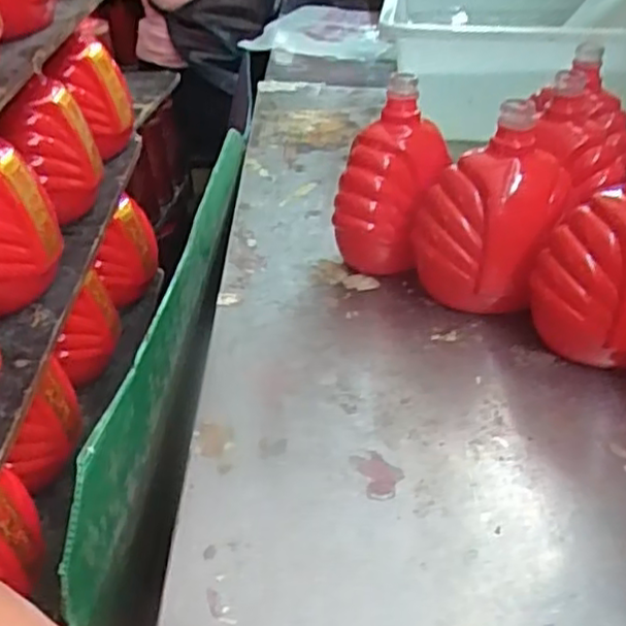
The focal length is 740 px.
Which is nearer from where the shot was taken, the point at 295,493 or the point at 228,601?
the point at 228,601

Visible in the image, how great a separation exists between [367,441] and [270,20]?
773 millimetres

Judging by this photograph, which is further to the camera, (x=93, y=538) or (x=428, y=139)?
(x=428, y=139)

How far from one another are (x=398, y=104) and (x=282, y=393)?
24.9cm

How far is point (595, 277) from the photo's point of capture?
531 mm

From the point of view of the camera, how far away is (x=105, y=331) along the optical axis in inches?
29.92

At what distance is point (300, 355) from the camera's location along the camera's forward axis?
559 mm

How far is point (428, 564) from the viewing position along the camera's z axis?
0.407 metres

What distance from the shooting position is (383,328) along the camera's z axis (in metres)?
0.589

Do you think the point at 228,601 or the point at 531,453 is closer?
the point at 228,601

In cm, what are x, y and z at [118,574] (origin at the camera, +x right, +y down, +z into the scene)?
(-14.2, 19.0, 52.7)

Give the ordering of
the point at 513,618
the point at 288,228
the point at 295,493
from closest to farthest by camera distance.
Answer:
1. the point at 513,618
2. the point at 295,493
3. the point at 288,228

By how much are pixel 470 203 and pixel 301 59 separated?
1.666 feet

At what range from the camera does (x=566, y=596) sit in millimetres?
389

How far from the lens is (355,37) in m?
1.016

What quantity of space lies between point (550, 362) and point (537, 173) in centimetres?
14.2

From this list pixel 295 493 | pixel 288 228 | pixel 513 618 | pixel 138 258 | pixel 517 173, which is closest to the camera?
pixel 513 618

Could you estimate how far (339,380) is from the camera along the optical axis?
53.2cm

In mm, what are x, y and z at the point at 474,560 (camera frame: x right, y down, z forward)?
(90, 138, 409)

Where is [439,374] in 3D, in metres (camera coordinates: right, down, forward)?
(0.093, 0.046, 0.543)

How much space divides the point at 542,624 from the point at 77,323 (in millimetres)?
529

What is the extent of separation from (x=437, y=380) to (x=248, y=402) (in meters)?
0.139

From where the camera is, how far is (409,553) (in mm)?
413
